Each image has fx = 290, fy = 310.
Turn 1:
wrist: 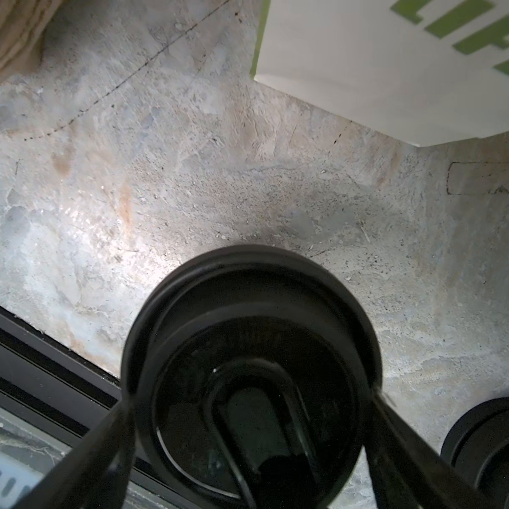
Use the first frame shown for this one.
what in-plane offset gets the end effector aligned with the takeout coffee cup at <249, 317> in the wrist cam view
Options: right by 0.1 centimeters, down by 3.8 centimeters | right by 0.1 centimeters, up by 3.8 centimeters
right by 0.1 centimeters, up by 3.8 centimeters
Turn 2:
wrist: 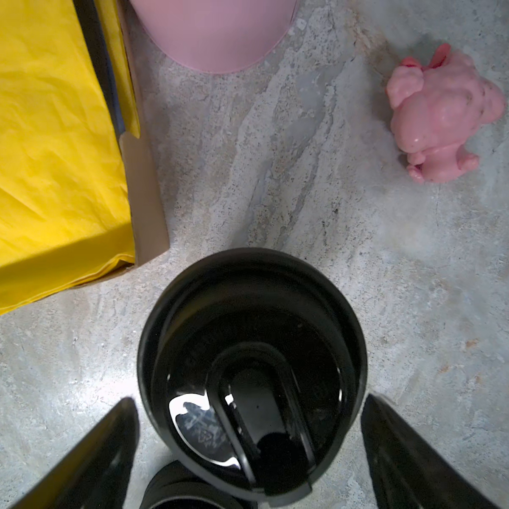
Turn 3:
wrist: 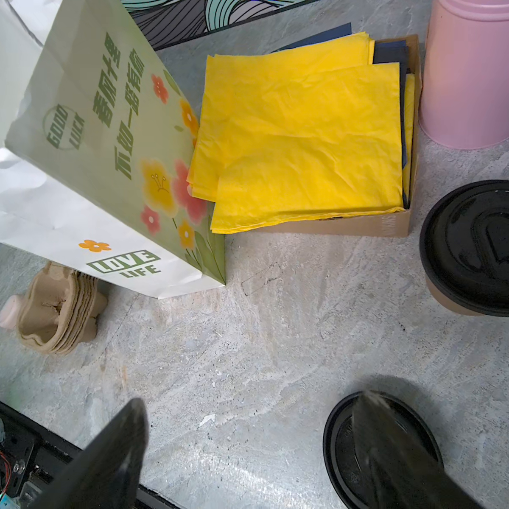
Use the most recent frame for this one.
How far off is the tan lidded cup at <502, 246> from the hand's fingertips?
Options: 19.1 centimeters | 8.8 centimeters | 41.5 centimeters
19.1 centimeters
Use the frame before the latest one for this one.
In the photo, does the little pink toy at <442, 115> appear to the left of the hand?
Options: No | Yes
No
